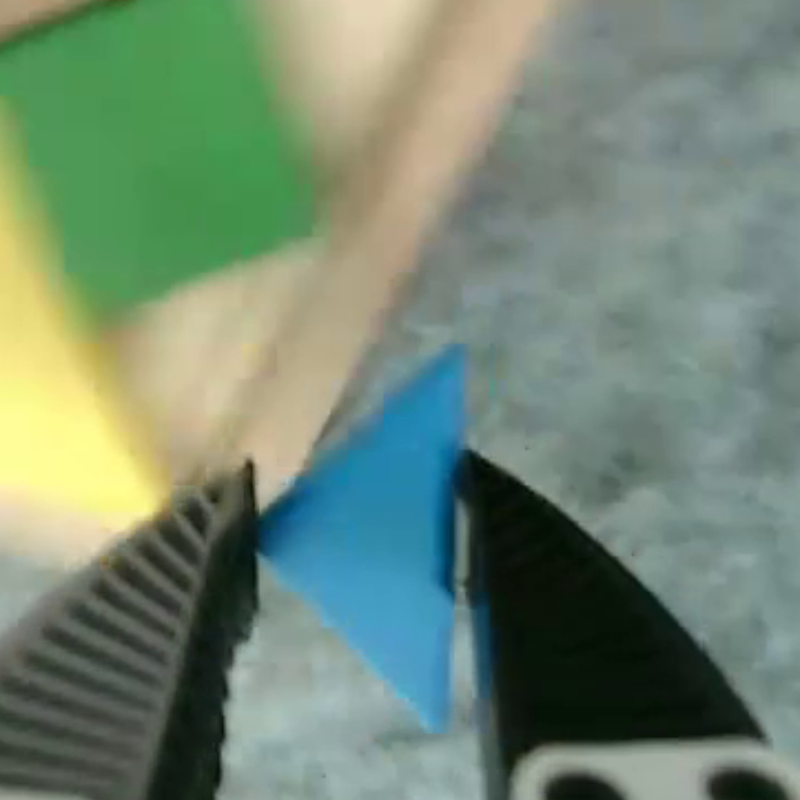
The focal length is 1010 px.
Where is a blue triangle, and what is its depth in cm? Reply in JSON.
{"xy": [355, 539], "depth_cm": 11.8}
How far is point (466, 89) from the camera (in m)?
0.111
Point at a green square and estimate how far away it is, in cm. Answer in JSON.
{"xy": [158, 147], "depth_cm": 11.1}
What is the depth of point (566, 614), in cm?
9.3
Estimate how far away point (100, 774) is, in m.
0.073
